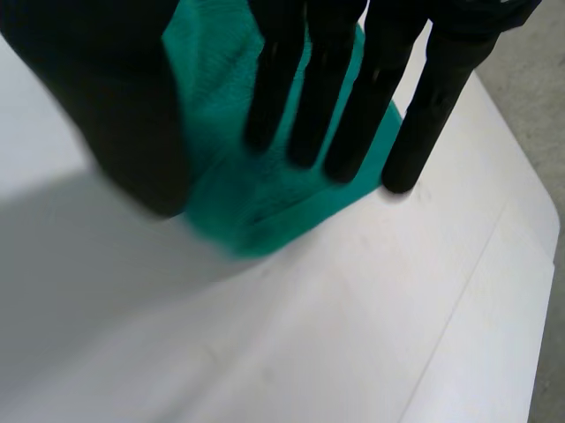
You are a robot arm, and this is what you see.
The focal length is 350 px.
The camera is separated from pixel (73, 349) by 148mm.
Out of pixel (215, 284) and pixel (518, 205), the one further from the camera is pixel (518, 205).
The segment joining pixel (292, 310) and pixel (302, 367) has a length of 33mm.
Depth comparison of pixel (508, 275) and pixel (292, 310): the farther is pixel (508, 275).
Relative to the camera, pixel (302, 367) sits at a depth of 204mm.
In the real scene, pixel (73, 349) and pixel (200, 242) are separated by 76mm, point to point.
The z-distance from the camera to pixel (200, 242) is 193mm.
